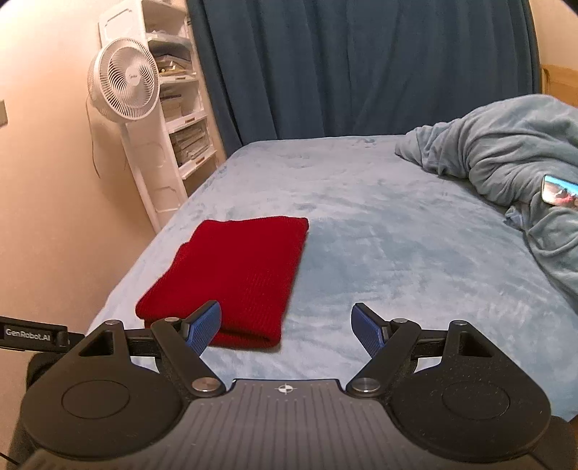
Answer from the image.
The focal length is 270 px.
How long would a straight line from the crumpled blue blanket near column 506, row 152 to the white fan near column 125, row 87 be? I'd say 1.23 m.
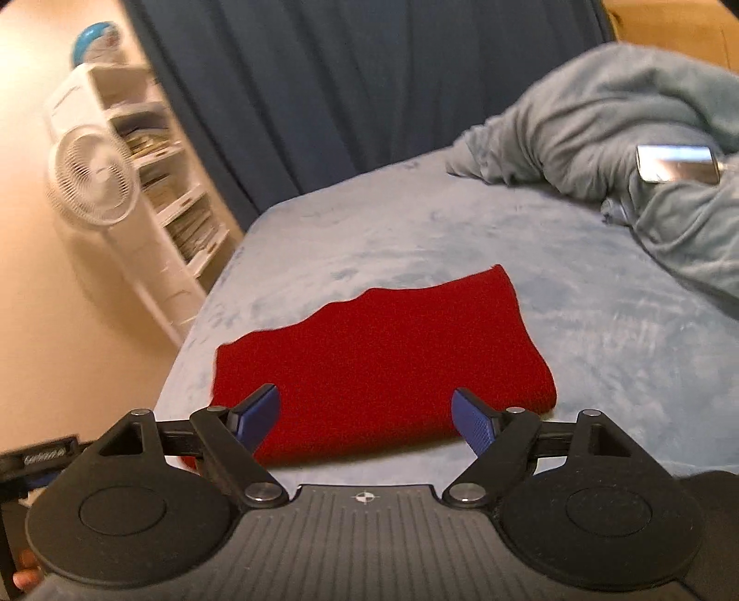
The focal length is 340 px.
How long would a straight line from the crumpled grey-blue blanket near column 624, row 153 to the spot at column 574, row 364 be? I'd say 0.42 m.
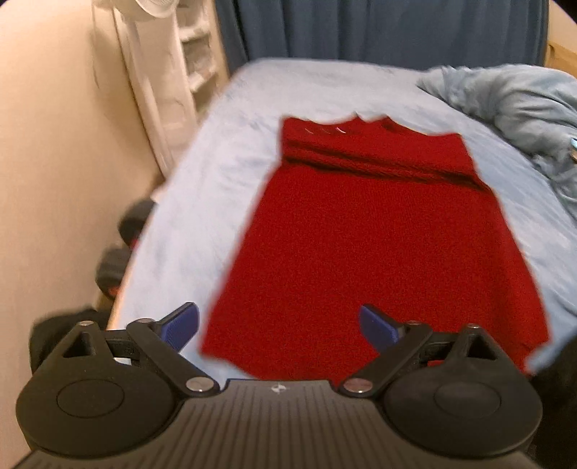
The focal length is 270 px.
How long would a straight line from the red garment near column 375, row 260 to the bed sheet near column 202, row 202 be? I'd say 0.30 m.
